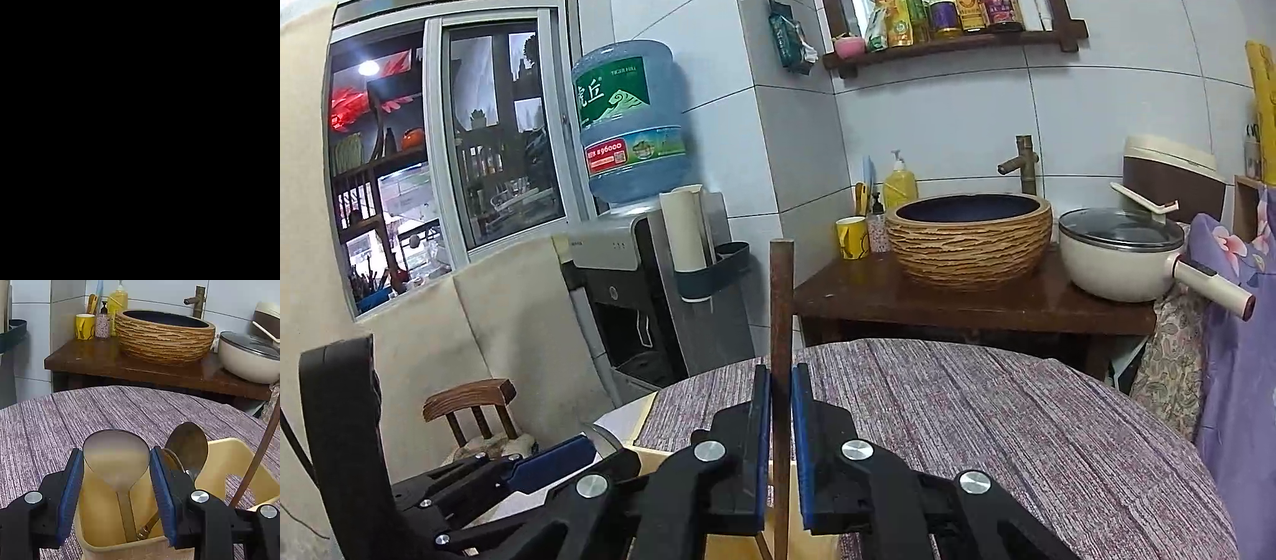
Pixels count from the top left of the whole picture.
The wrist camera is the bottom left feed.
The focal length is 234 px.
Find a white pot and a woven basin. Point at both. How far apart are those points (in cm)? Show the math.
White pot: pixel (252, 358), depth ≈ 64.8 cm
Woven basin: pixel (165, 339), depth ≈ 70.0 cm
Gap across the image ≈ 28.6 cm
Depth gap = 70.0 - 64.8 = 5.2 cm
Distance = sqrt(gap across the image^2 + depth gap^2) = sqrt(28.6^2 + 5.2^2) = 29.1 cm
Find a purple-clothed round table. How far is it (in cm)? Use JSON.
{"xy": [46, 427], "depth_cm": 41.9}
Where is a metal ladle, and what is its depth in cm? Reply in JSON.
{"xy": [116, 453], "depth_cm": 12.0}
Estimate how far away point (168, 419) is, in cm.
48.2
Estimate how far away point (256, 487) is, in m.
0.151
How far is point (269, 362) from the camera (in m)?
0.630
